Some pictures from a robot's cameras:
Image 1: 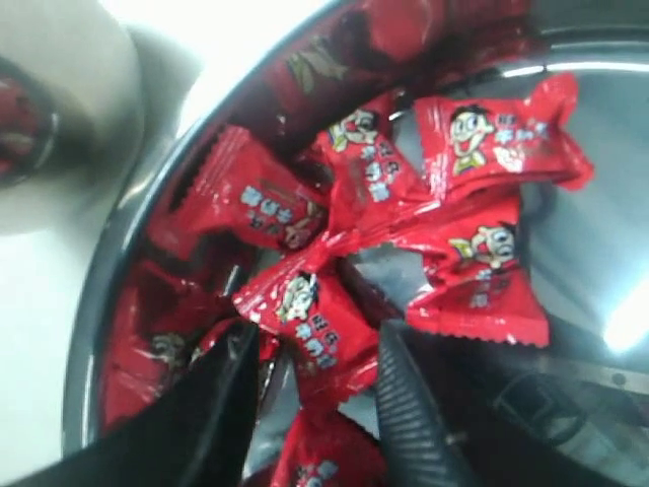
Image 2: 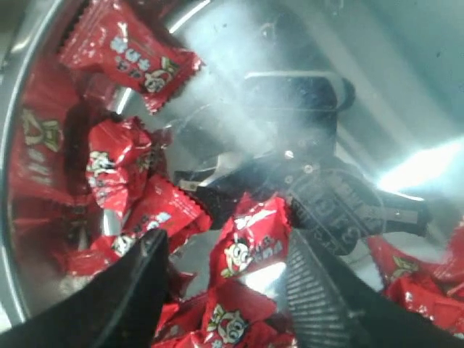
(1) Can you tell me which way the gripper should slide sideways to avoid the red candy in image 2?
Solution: Right.
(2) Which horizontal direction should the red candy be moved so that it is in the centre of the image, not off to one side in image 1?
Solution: Left.
